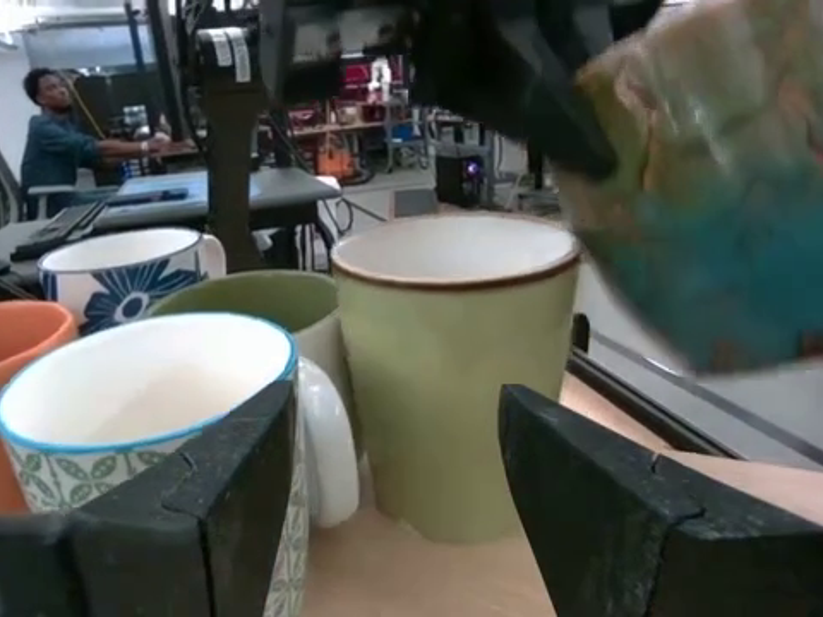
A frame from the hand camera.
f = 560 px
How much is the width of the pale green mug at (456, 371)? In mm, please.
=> Just about 75 millimetres.
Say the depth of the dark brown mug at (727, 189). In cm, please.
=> About 16.9 centimetres from the camera.
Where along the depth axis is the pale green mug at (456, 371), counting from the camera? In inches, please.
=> Its depth is about 7.0 inches.
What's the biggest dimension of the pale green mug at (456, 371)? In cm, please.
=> 13.2 centimetres.
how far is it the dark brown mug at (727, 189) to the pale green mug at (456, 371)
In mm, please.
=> Around 100 millimetres, point to point.
